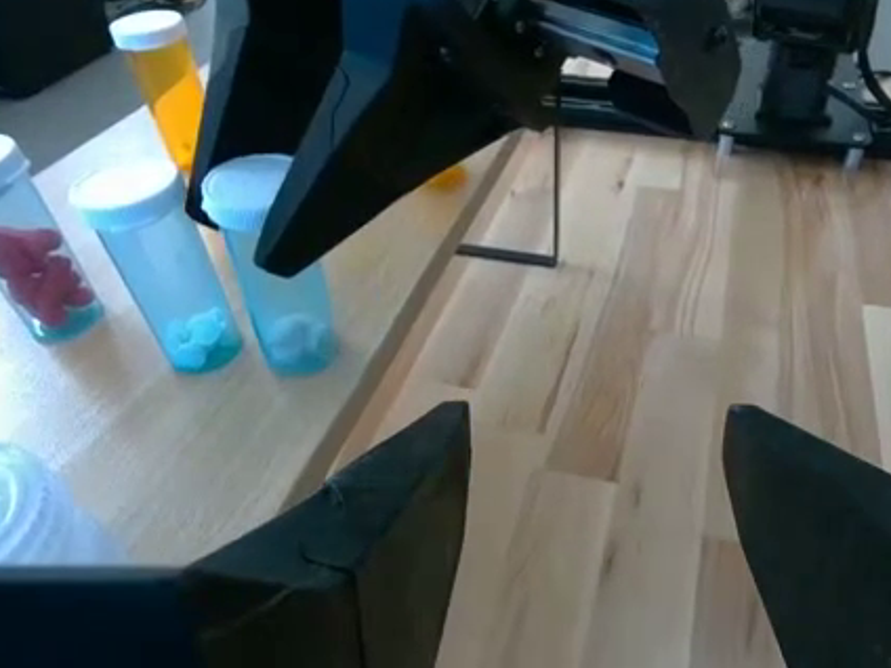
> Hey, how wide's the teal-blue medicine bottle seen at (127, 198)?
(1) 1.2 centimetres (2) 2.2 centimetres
2
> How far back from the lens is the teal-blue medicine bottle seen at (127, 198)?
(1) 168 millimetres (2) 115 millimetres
1
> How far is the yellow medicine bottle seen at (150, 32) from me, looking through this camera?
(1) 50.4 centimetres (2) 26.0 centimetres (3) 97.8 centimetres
2
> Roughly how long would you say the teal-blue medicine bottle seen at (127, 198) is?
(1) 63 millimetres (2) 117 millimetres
1
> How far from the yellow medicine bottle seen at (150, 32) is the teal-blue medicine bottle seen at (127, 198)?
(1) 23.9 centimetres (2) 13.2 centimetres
2
